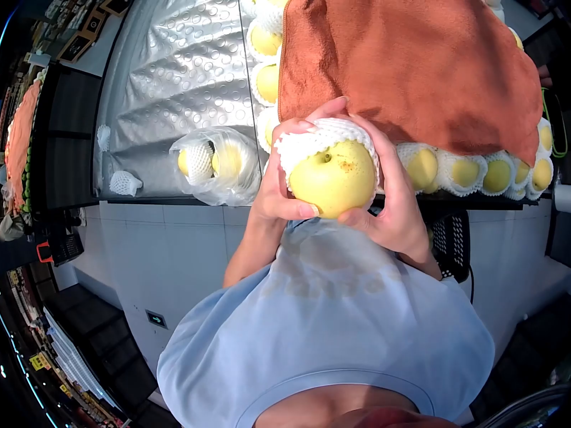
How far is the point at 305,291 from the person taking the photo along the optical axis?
229mm

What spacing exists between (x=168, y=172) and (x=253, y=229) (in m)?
0.408

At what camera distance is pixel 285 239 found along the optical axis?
1.359 ft

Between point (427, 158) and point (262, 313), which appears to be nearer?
point (262, 313)

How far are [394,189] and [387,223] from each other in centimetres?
3.6

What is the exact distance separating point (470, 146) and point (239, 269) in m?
0.435

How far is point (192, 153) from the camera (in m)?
0.427

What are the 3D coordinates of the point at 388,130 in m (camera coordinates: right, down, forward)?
(0.153, -0.124, 0.284)

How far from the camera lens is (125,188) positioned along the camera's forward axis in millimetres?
542

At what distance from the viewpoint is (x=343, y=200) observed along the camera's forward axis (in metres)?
0.176

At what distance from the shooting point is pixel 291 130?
0.576 feet

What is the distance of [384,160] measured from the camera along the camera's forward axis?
17.8 cm

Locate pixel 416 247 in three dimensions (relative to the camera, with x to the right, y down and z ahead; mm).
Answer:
(153, 41, 221)

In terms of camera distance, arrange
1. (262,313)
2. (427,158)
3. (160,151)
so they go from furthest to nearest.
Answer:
(160,151), (427,158), (262,313)

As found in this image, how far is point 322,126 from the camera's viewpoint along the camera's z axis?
6.76 inches

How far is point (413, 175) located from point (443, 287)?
0.176 m

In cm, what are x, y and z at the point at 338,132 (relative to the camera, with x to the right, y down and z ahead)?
(4.2, -6.4, 16.3)

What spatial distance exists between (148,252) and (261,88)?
2.356 meters

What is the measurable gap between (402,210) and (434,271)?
0.653ft

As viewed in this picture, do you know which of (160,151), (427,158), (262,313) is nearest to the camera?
(262,313)

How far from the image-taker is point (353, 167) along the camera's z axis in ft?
0.539
